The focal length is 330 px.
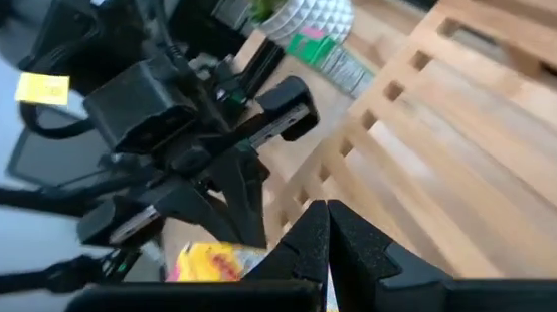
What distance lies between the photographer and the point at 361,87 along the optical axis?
1.453 ft

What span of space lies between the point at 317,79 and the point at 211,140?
1.256 ft

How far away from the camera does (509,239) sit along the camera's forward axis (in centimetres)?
15.0

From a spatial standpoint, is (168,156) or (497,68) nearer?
(497,68)

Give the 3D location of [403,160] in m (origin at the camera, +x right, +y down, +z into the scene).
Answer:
(0.082, 0.003, 0.208)

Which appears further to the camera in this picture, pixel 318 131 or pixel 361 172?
pixel 318 131

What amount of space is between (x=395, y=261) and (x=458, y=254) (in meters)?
0.128

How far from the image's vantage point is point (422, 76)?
0.214 meters

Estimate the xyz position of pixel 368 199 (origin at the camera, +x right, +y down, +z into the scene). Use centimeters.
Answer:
(6.1, 2.9, 21.8)

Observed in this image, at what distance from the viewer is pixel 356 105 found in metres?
0.251

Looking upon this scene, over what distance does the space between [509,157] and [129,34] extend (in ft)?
0.797

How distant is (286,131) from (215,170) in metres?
0.068

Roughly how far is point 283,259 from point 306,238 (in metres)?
0.011

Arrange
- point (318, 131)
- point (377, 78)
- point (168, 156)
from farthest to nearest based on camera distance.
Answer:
point (318, 131)
point (377, 78)
point (168, 156)

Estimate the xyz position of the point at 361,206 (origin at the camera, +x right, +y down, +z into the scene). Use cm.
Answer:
(5.7, 3.5, 22.1)

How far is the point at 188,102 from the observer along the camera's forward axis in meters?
0.197

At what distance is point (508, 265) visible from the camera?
14.8cm

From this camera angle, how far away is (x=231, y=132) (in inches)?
8.84

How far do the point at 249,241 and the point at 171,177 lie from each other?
0.068 m

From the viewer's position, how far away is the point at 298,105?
0.741 ft

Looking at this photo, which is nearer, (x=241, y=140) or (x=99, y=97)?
(x=99, y=97)

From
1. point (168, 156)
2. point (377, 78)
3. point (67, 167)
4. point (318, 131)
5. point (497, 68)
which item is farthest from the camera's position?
point (67, 167)

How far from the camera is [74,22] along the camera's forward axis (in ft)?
0.656
